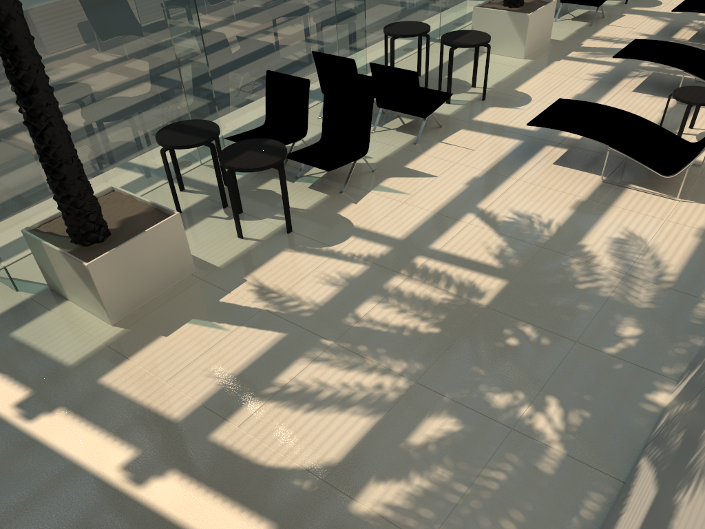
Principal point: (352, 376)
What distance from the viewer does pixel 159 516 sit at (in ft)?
12.8

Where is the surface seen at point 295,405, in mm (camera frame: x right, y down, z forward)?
(-431, 221, 4556)

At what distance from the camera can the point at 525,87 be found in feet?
29.1

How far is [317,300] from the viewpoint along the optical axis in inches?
215

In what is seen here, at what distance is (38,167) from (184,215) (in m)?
1.47

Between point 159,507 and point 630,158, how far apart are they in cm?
587

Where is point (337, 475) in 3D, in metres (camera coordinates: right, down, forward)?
(-0.11, 0.67, 4.08)

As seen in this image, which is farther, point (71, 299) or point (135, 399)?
point (71, 299)

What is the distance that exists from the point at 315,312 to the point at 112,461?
6.92 ft

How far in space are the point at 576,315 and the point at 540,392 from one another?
102 cm

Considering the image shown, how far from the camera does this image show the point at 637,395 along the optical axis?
4.46 metres

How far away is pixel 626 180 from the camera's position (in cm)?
677

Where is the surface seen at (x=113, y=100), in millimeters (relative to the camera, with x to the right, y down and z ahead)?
(-2509, -2894, 6312)

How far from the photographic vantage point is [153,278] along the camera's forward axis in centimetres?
549

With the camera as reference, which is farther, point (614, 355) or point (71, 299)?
point (71, 299)

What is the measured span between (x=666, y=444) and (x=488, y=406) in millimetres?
1283

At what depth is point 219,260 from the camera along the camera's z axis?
6004mm

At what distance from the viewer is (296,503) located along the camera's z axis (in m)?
3.93

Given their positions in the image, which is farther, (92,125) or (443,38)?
(443,38)

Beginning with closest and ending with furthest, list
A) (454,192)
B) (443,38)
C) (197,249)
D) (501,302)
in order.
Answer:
(501,302) → (197,249) → (454,192) → (443,38)

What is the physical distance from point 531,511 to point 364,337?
6.61 feet

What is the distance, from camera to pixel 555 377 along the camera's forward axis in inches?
183

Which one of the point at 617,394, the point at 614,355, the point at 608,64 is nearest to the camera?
the point at 617,394
